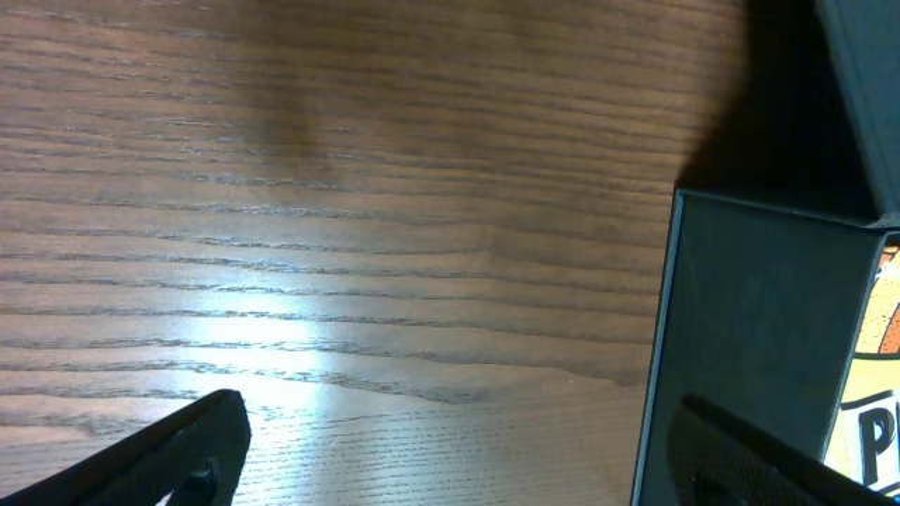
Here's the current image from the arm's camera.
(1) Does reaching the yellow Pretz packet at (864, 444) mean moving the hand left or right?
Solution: Right.
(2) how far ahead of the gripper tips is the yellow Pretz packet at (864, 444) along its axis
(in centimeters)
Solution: 3 centimeters.
